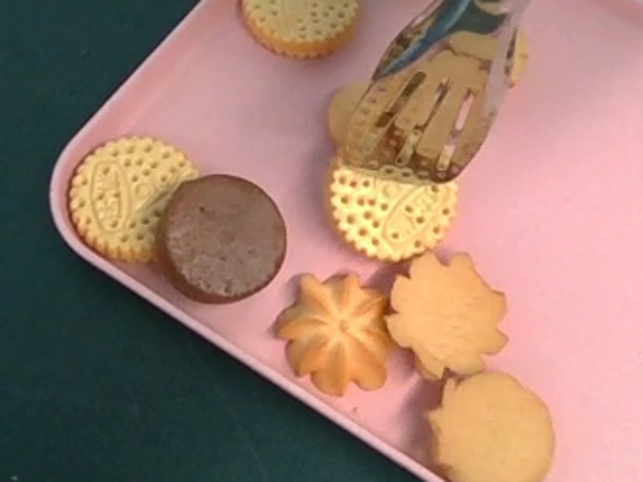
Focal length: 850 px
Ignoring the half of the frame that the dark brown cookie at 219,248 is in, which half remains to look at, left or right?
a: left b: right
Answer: b
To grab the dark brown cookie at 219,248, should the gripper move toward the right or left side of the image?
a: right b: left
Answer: b
